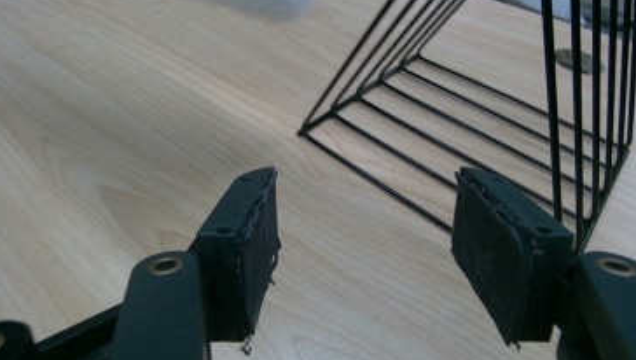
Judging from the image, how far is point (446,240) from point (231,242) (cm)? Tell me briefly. Point (231,242) lies at a distance from point (446,240) of about 17.8 cm.
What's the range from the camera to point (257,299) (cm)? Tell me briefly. Measured from the camera, point (257,299) is 8.2 cm away.
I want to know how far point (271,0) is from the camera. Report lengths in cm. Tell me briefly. Point (271,0) is at a depth of 43.6 cm.
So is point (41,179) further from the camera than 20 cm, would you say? yes
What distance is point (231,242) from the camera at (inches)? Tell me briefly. From the viewpoint of this photo, point (231,242) is 2.8 in away.
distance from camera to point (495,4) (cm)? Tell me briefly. Along the camera's viewing axis, point (495,4) is 44.8 cm out.
